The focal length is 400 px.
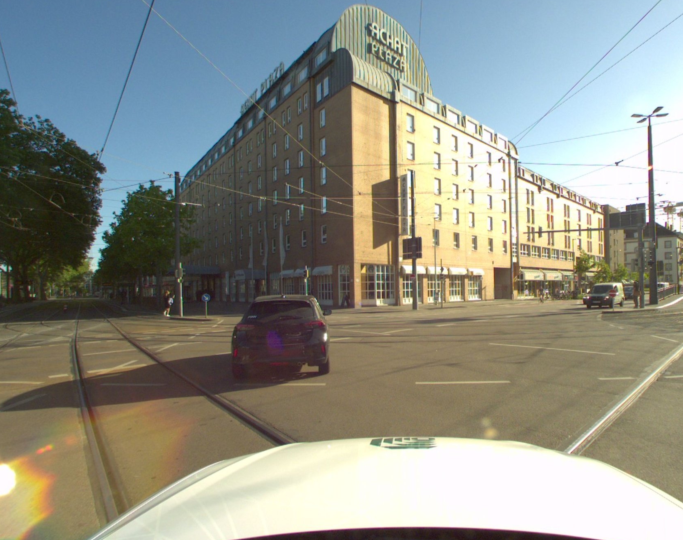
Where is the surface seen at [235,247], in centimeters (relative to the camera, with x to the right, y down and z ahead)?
(-1470, -308, 6005)

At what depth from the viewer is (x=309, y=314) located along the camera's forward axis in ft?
22.8

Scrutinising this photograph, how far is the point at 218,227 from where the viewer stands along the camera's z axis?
67.2m

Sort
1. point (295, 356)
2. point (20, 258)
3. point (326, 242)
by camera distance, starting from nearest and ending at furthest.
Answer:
point (295, 356), point (326, 242), point (20, 258)

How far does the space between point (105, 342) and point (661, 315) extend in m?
22.6

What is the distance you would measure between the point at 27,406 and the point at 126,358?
179 inches

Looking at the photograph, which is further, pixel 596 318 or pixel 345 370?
pixel 596 318

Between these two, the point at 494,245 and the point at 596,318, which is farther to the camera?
the point at 494,245

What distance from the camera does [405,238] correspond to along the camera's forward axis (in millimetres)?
38198

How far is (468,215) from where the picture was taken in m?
45.7

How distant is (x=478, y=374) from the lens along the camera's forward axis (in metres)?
6.61

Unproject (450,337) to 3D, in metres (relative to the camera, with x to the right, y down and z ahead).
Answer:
(3.37, 2.03, 11.62)

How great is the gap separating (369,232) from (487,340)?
25360 millimetres

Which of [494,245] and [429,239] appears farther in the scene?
[494,245]

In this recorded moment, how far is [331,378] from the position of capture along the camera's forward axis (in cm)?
671

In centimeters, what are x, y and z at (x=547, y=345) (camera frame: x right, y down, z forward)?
(518, 186, 921)

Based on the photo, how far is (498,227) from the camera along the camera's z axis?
50.3 m

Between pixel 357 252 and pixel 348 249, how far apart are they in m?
0.89

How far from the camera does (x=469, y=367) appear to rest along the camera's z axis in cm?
721

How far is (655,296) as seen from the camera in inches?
1040

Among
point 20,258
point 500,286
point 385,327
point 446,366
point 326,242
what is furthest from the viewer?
point 20,258

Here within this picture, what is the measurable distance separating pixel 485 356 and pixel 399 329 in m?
6.56

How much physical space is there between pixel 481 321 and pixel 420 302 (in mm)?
22492
